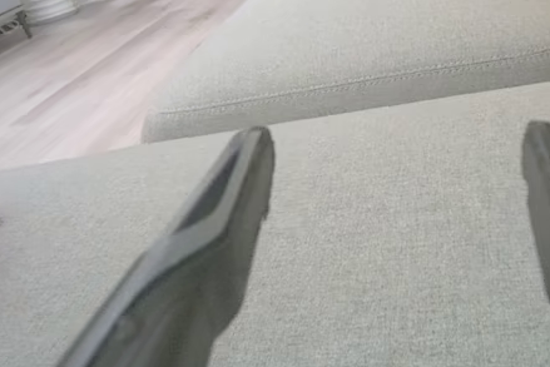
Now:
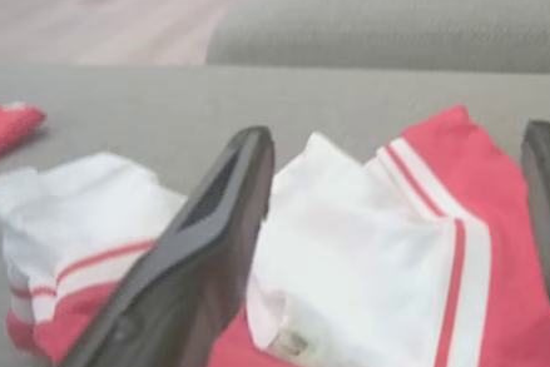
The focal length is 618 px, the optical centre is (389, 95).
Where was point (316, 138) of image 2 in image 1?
hidden
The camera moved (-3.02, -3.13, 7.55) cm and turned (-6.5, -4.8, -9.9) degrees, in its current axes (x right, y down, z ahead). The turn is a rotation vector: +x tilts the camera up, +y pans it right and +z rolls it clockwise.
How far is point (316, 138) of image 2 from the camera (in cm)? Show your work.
Same point in image 1: hidden, so can't triangulate
Depth by eye ~ 28.4 cm
